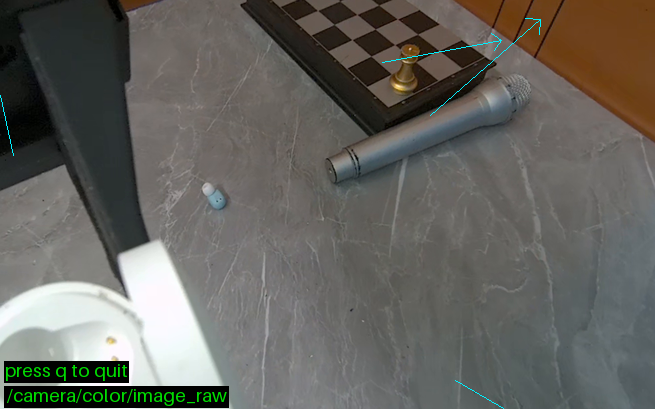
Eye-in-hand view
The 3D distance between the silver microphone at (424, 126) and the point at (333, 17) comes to 19.4 centimetres.
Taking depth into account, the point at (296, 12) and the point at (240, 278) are 34.2 centimetres apart.
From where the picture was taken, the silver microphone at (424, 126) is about 47.7 centimetres away.
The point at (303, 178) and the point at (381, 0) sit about 27.4 centimetres from each other.
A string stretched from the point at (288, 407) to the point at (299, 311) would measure 7.2 centimetres.
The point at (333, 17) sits 56.6 centimetres from the camera.
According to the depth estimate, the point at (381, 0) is 59.3 centimetres from the camera.
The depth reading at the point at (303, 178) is 47.0 centimetres.
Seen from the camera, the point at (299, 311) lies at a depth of 38.9 centimetres.
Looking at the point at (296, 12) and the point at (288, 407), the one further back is the point at (296, 12).
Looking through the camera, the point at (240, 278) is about 40.1 centimetres away.
